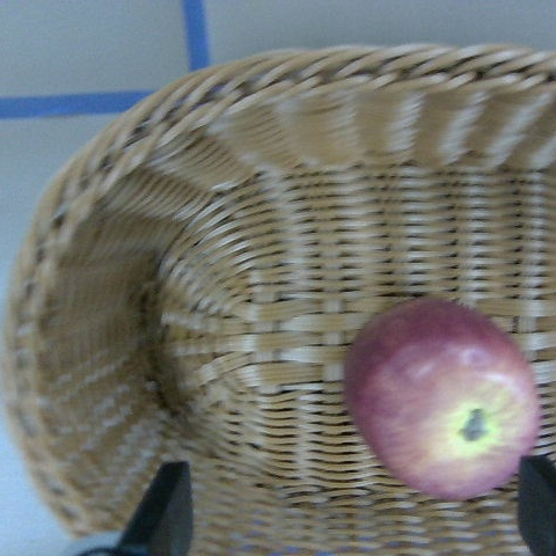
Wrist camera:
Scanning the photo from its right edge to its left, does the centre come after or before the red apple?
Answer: after
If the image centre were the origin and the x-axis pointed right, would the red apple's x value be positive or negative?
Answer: positive
